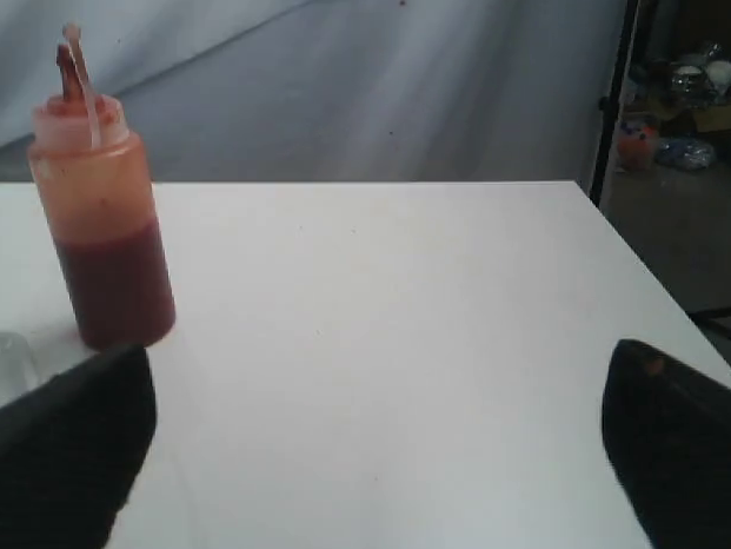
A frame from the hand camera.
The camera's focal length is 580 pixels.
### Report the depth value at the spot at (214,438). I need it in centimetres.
roughly 36.4 centimetres

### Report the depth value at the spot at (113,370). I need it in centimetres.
roughly 10.5 centimetres

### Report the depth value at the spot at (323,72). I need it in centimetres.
roughly 112.7 centimetres

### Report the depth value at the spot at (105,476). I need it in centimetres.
roughly 10.4 centimetres

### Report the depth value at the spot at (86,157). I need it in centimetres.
roughly 35.8 centimetres

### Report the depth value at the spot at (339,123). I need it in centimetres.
roughly 118.1 centimetres

